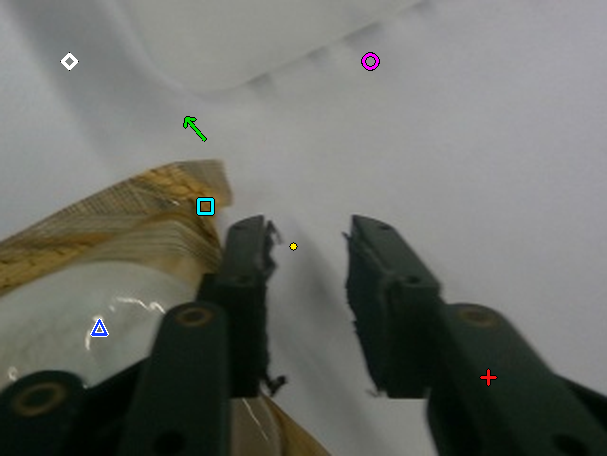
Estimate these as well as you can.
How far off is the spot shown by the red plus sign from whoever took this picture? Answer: Relative to the camera, the spot shown by the red plus sign sits at a depth of 5.8 cm.
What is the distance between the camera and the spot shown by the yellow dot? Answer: From the viewpoint of this photo, the spot shown by the yellow dot is 13.0 cm away.
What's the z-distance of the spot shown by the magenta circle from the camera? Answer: The depth of the spot shown by the magenta circle is 15.5 cm.
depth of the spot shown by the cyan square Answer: The range from the camera to the spot shown by the cyan square is 11.2 cm.
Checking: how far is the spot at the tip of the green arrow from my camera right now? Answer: The estimated depth of the spot at the tip of the green arrow from the camera is 13.7 cm.
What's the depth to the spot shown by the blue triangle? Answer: Looking through the camera, the spot shown by the blue triangle is about 9.2 cm away.
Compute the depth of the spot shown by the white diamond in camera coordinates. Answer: Along the camera's viewing axis, the spot shown by the white diamond is 13.6 cm out.
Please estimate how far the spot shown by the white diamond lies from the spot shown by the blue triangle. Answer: The distance from the spot shown by the white diamond to the spot shown by the blue triangle is 9.8 cm.
